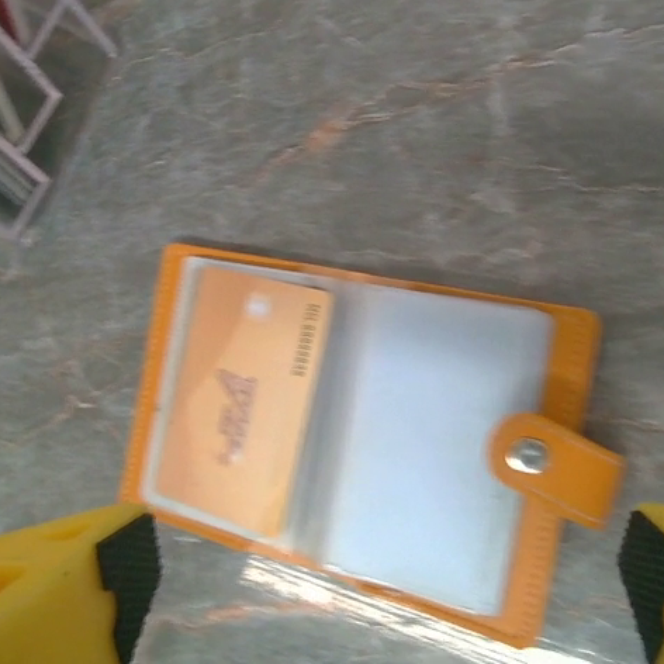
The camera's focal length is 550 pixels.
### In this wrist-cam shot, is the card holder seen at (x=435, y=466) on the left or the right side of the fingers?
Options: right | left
right

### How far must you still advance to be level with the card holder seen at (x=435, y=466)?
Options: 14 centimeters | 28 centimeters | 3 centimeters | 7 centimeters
7 centimeters

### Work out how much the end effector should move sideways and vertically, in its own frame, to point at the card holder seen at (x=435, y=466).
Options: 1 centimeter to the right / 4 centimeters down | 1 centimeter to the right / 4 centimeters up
1 centimeter to the right / 4 centimeters down

